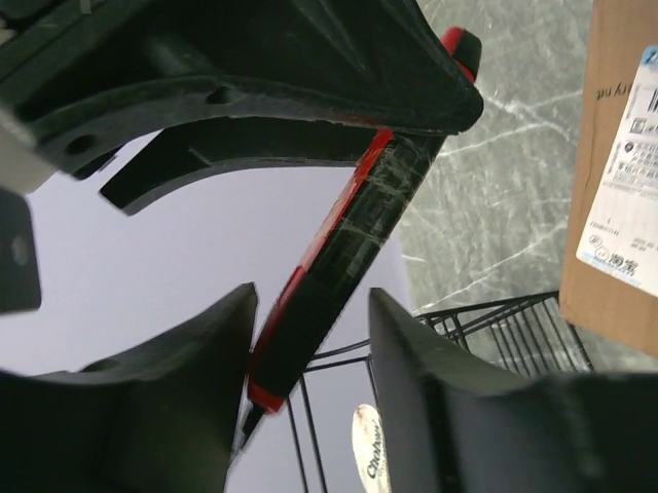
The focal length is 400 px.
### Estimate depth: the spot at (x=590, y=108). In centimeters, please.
It's 25.5 centimeters away.

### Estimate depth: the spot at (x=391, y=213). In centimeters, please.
It's 12.2 centimeters away.

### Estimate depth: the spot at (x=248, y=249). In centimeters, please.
It's 58.5 centimeters away.

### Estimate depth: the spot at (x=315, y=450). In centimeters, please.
It's 55.2 centimeters away.

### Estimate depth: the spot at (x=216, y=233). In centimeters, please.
It's 57.3 centimeters away.

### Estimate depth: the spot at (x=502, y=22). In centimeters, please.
It's 43.7 centimeters away.

